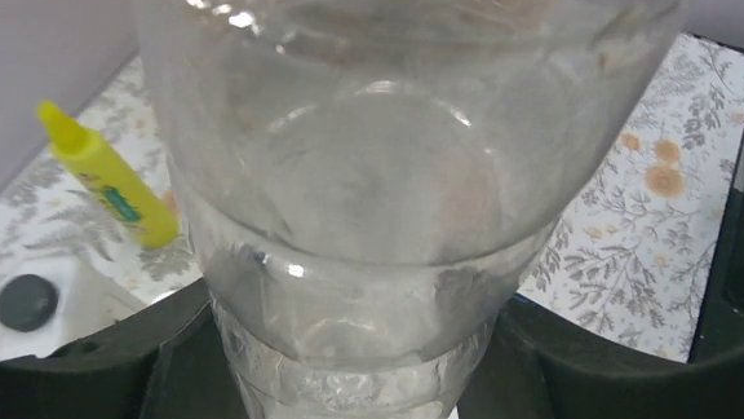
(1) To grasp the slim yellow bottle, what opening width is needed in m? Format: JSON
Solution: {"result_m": 0.040}
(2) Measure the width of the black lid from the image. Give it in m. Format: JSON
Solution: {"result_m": 0.036}
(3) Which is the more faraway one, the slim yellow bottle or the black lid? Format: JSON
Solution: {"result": "slim yellow bottle"}
